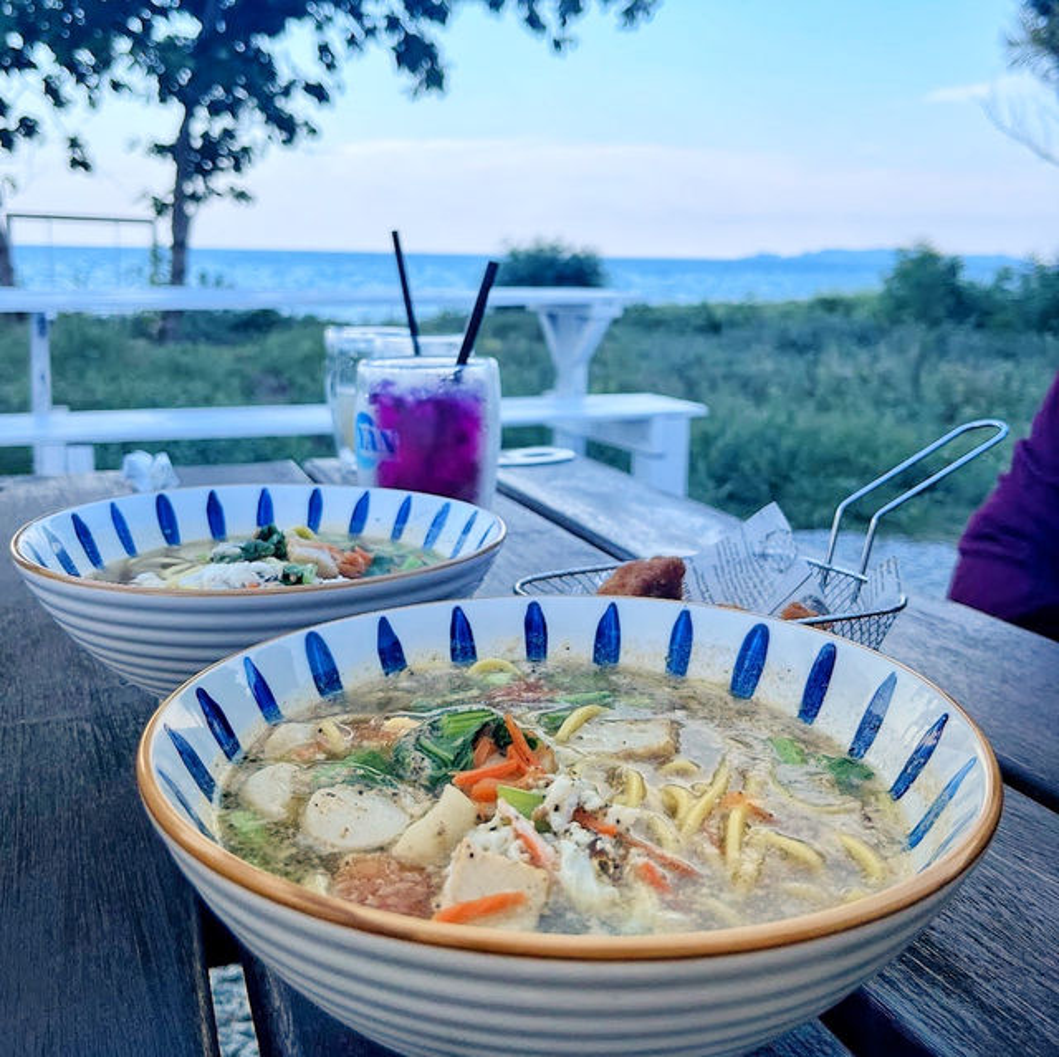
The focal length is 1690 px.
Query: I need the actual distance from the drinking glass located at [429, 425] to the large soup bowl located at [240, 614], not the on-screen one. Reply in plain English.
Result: approx 30.6 centimetres
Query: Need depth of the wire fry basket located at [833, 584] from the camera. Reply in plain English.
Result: Estimated at 84.2 centimetres.
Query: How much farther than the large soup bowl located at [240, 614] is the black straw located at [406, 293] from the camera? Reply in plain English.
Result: Depth difference is 33.2 centimetres.
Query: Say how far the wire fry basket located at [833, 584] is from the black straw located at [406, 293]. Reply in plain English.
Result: ~33.3 centimetres
